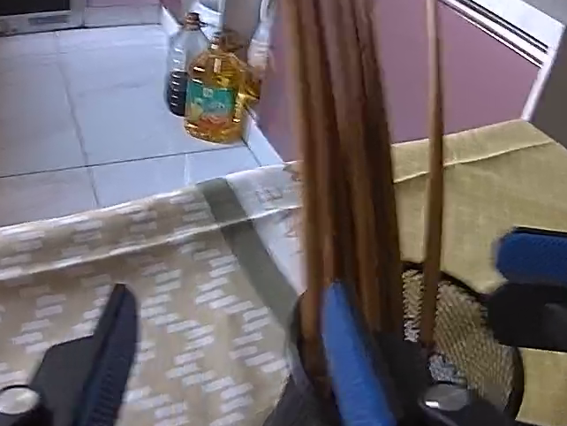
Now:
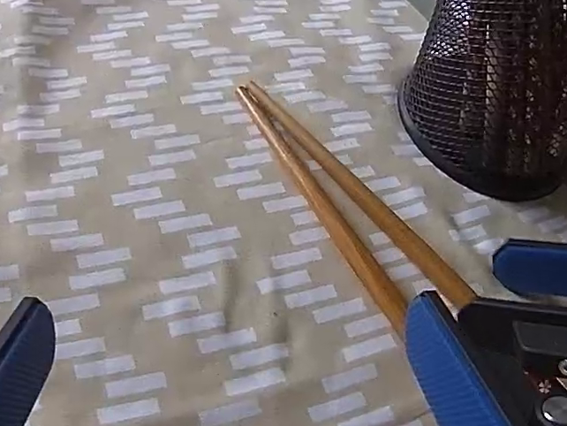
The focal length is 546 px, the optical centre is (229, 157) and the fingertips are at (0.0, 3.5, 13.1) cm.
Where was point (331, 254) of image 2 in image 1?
out of view
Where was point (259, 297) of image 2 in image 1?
out of view
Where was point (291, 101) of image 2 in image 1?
out of view
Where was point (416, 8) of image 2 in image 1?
[280, 324]
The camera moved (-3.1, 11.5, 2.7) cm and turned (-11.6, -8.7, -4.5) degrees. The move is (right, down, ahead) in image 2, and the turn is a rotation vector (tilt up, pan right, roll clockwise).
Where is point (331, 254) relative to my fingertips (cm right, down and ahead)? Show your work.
In image 1: out of view, so can't triangulate
Depth by eye ≈ 16.6 cm
Right of the camera = (x - centre x) * depth / focal length = (331 - 229) * 16.6 / 546 = 3.1 cm
Down from the camera = (y - centre y) * depth / focal length = (254 - 157) * 16.6 / 546 = 2.9 cm
Offset = (right, down, depth) - fingertips = (3.1, 2.9, 16.6) - (0.0, 3.5, 13.1) = (3.1, -0.6, 3.5) cm
If I closed now, would that point be between the fingertips? no
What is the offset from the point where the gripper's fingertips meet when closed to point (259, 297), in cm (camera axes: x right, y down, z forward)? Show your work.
In image 1: out of view, so can't triangulate
Depth by eye ≈ 15.4 cm
Right of the camera = (x - centre x) * depth / focal length = (259 - 229) * 15.4 / 546 = 0.8 cm
Down from the camera = (y - centre y) * depth / focal length = (297 - 157) * 15.4 / 546 = 3.9 cm
Offset = (right, down, depth) - fingertips = (0.8, 3.9, 15.4) - (0.0, 3.5, 13.1) = (0.8, 0.4, 2.3) cm
If I closed now, would that point be between the fingertips? no
